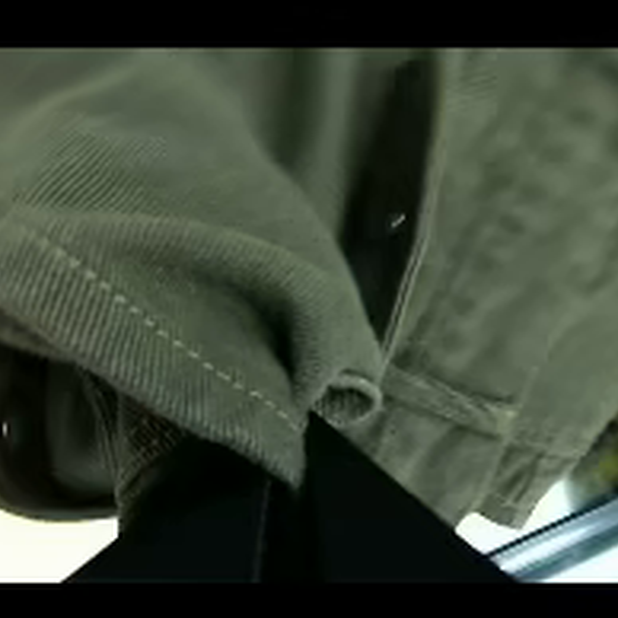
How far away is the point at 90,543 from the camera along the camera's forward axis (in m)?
0.27

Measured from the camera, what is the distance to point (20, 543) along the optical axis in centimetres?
26.7

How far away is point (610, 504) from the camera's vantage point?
354mm

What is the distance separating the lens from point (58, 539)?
0.27 meters

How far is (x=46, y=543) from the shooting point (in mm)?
270

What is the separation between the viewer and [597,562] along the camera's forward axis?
0.36m

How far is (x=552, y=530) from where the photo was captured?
1.145ft

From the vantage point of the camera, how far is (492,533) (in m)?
0.34

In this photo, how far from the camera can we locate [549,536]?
349 mm
